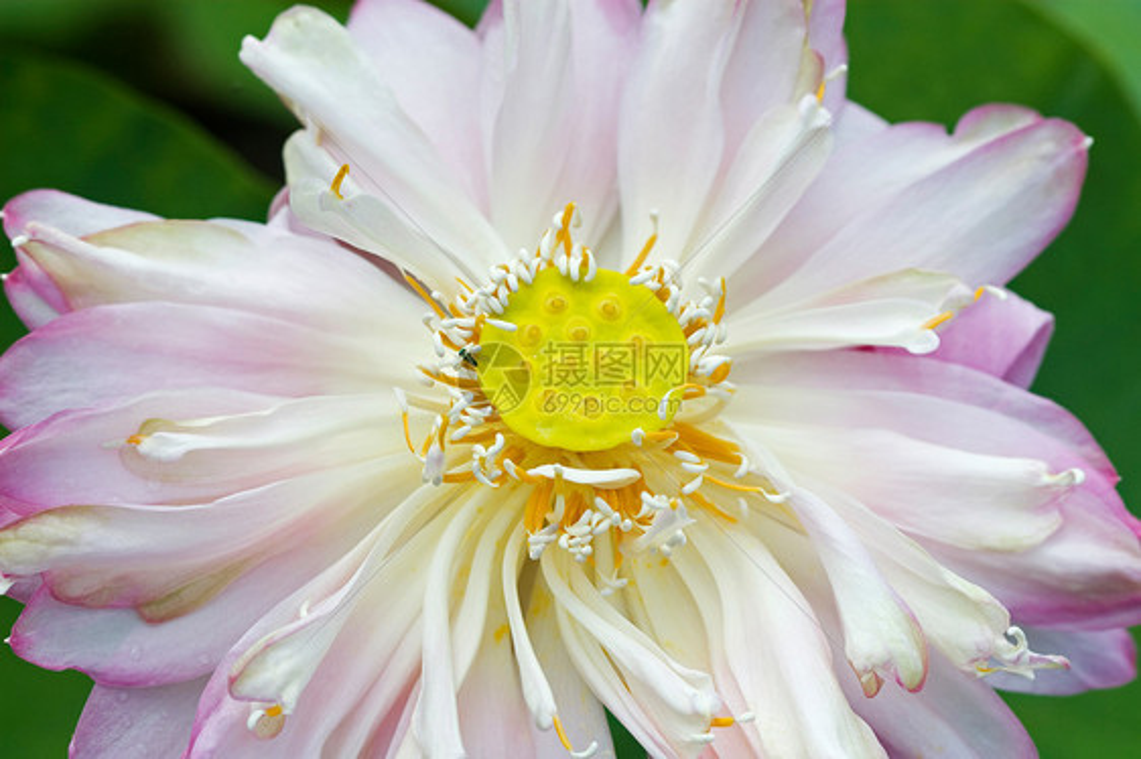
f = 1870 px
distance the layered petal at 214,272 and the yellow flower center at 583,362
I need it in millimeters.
About 54 mm.

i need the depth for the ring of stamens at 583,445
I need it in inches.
Estimated at 10.5 in.

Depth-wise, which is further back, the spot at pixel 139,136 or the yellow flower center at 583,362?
Looks like the spot at pixel 139,136.

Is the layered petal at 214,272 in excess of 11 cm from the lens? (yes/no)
Yes.

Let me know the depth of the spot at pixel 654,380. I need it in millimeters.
I'd say 269 mm.

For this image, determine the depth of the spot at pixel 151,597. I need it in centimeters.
About 25.6 cm.

